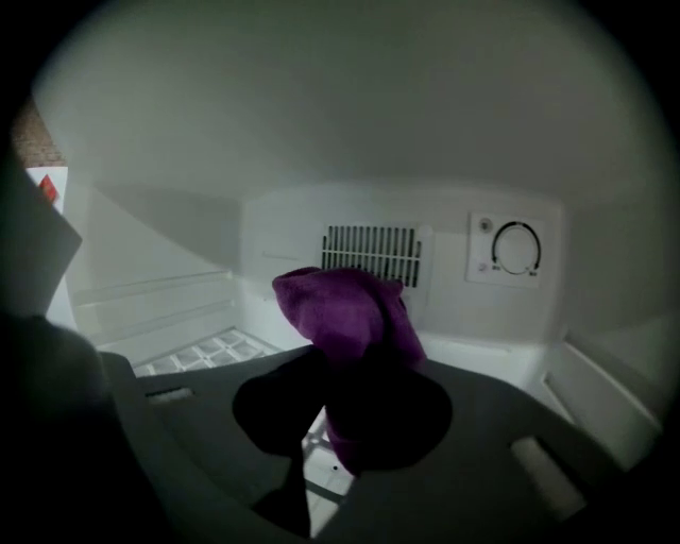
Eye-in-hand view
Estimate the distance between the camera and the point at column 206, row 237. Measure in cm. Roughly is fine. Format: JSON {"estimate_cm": 15}
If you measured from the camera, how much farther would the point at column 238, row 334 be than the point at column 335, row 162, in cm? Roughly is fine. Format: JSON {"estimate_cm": 9}
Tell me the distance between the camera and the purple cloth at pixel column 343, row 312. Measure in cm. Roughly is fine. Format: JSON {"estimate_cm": 9}
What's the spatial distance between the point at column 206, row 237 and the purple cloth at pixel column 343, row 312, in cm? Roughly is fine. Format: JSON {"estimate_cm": 18}
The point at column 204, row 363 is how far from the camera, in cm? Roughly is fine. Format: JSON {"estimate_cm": 12}
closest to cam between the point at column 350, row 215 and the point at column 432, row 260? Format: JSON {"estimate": "point at column 432, row 260"}
